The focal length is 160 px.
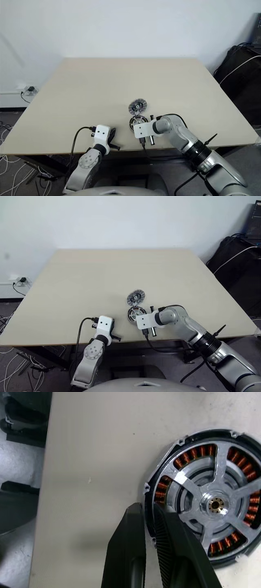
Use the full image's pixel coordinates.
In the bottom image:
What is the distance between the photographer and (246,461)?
0.102m

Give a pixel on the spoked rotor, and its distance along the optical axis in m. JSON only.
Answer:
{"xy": [215, 504], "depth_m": 0.101}

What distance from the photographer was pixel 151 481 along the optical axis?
0.363ft

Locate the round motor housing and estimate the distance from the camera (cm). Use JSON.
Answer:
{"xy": [163, 479], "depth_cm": 10.8}

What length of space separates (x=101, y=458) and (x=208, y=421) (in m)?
0.095

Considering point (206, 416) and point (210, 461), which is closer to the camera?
point (210, 461)

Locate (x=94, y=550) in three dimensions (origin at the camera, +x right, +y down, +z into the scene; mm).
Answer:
(-23, 40, 107)

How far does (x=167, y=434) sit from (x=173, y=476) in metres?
0.038

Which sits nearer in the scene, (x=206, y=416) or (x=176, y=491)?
(x=176, y=491)

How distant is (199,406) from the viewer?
5.05 inches

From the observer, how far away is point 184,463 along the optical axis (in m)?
0.103

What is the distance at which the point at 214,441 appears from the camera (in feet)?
0.325

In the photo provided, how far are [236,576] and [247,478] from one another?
0.084 m

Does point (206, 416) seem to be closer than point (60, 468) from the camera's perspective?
No

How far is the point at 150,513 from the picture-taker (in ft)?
0.349

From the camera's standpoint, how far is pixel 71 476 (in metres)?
0.100

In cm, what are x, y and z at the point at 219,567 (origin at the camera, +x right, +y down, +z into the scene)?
(5.9, 5.0, 10.4)

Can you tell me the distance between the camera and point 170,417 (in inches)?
4.73

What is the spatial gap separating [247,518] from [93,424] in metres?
0.117
